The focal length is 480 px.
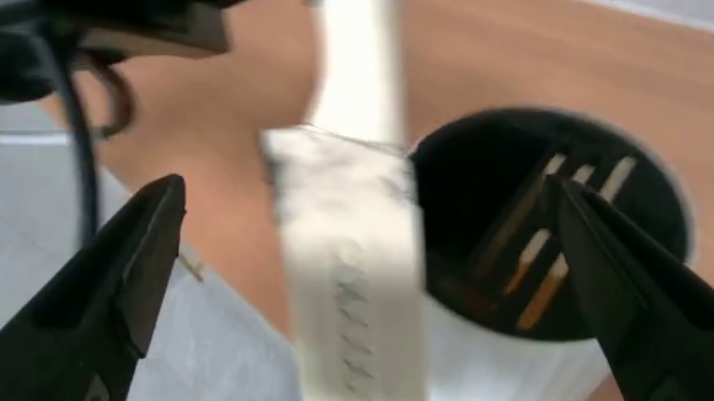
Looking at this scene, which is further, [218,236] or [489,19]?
[489,19]

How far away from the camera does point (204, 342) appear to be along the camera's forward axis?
1381 mm

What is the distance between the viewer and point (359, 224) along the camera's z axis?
144mm

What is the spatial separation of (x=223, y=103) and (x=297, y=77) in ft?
0.40

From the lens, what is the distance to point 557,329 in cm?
21.8

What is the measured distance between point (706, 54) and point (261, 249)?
0.59m

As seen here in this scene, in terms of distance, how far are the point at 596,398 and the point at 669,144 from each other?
1.000 feet

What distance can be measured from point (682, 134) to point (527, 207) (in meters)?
0.39

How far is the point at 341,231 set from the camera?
0.15 metres

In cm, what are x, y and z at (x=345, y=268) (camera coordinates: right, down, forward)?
(-0.4, 2.1, 14.7)

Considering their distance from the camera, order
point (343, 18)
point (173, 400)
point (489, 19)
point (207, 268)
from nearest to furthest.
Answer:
point (343, 18) → point (207, 268) → point (489, 19) → point (173, 400)

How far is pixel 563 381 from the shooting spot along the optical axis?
0.854 ft

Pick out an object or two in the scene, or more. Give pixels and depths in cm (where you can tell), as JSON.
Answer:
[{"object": "holder", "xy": [524, 359], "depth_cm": 23.1}, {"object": "blade", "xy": [355, 300]}]

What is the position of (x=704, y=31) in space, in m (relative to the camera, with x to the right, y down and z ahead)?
(0.432, -0.211, 0.605)

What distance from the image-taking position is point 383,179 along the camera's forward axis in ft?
0.46

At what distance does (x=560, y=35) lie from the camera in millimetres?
669

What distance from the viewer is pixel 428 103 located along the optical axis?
63.5 centimetres

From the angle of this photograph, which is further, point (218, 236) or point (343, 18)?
point (218, 236)
